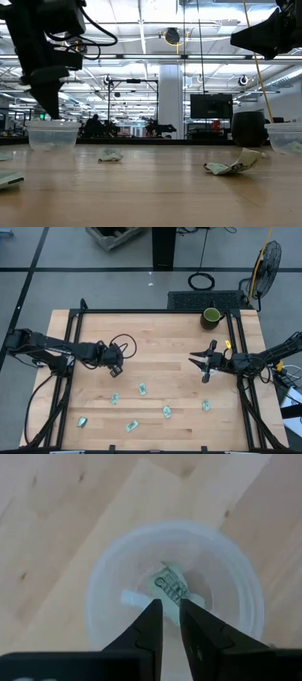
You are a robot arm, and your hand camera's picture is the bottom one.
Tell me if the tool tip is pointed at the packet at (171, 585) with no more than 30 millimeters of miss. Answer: Yes.
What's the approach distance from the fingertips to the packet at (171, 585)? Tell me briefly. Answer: Roughly 52 millimeters ahead of the tips.
